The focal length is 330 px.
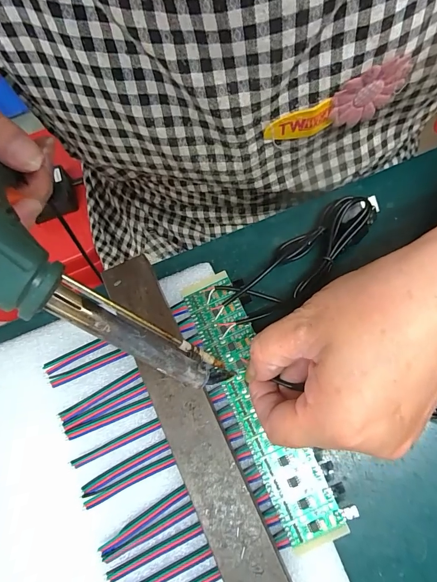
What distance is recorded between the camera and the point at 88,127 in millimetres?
195

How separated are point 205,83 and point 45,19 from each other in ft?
0.246

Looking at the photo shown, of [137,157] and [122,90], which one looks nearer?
[122,90]

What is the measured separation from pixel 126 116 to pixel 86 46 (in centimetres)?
3.1

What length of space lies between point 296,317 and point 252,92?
105 millimetres

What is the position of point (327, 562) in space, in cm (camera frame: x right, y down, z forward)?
(5.9, 14.6, 16.4)

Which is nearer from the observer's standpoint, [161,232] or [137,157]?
[137,157]

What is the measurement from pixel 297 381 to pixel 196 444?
0.065 m

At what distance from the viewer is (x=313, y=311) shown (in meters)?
0.147

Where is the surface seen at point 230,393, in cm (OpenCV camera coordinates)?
(0.8, 6.3, 19.6)

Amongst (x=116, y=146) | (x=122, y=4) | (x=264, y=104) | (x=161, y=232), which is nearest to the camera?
(x=122, y=4)

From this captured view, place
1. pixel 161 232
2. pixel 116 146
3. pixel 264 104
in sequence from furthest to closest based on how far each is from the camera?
1. pixel 161 232
2. pixel 116 146
3. pixel 264 104

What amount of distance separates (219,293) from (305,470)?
0.116 m

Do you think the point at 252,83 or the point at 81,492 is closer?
the point at 252,83

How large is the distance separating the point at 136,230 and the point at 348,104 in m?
0.220

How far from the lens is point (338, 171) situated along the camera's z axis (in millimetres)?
219

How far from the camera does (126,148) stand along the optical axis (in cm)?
20.2

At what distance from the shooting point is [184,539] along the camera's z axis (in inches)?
6.80

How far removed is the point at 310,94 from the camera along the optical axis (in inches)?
6.54

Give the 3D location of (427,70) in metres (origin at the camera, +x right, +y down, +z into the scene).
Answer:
(0.104, -0.109, 0.170)

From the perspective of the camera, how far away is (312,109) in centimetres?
17.1

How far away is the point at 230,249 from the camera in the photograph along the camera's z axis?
24.1 cm

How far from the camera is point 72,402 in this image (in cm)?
20.1
